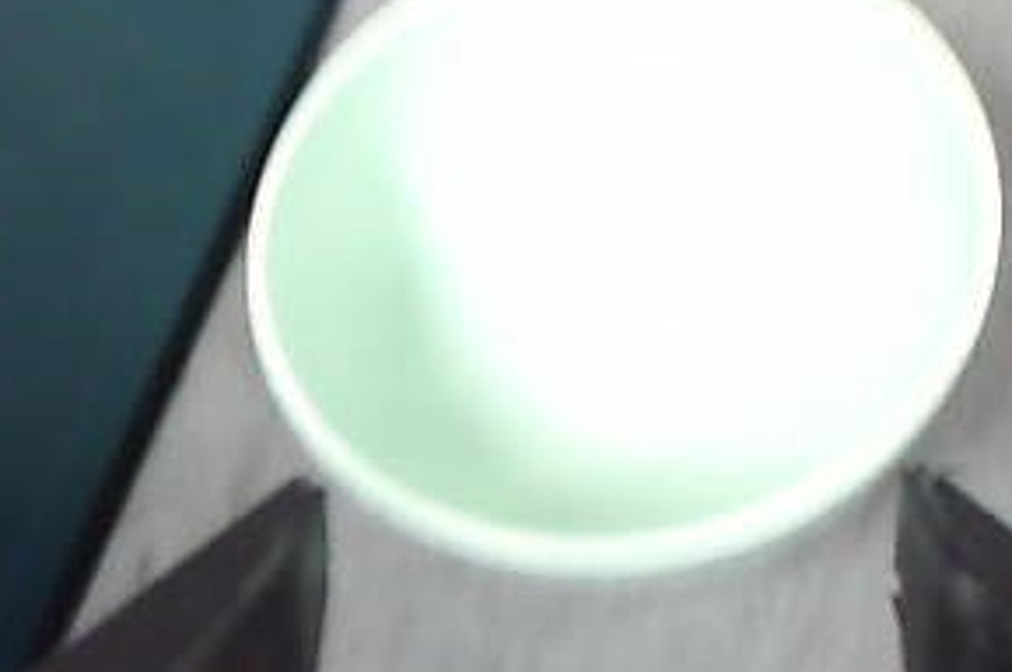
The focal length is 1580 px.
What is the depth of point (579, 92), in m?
0.35
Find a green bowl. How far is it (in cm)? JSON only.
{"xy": [632, 243], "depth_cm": 34.7}
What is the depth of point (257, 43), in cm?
38.8
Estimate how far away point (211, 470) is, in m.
0.33
